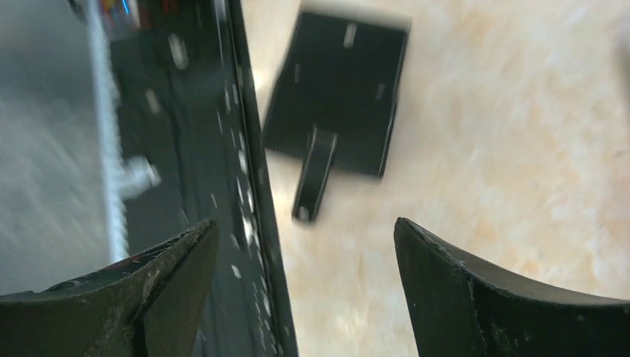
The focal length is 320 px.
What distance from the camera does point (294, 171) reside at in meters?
0.29

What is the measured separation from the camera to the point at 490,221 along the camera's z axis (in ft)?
0.91

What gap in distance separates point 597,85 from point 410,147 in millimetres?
181

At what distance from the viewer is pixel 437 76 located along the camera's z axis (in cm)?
29.3

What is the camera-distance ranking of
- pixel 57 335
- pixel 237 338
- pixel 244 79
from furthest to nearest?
1. pixel 244 79
2. pixel 237 338
3. pixel 57 335

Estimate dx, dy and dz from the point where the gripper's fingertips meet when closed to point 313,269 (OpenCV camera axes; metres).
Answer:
(0.003, 0.056, 0.128)

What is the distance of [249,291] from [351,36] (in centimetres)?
24.3

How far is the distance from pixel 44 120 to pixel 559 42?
478mm

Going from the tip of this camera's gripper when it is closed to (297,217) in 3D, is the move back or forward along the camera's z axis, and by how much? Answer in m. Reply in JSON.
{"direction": "forward", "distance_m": 0.123}

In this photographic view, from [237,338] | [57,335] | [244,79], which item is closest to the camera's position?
[57,335]

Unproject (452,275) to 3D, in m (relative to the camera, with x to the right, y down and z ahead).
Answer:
(0.038, 0.026, 0.088)

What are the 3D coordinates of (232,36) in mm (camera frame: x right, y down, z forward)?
(-78, -135, 300)

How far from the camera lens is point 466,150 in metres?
0.28

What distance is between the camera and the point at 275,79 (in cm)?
28.0

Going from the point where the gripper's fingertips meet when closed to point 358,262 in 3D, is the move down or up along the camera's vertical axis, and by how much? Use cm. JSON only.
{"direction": "down", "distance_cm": 5.0}

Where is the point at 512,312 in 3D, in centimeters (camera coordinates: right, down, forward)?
(3.9, 2.6, 6.2)

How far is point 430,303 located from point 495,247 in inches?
8.23

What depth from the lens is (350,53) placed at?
289 millimetres

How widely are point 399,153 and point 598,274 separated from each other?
0.20 m

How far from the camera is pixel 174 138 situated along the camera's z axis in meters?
0.29

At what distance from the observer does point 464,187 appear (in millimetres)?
282

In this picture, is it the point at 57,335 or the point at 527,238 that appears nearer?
the point at 57,335

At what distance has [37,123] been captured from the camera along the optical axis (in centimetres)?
28.8

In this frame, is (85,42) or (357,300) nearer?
(357,300)

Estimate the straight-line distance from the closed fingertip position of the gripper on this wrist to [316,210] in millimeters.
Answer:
117

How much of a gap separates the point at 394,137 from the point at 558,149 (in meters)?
0.15

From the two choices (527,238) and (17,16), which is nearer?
(527,238)
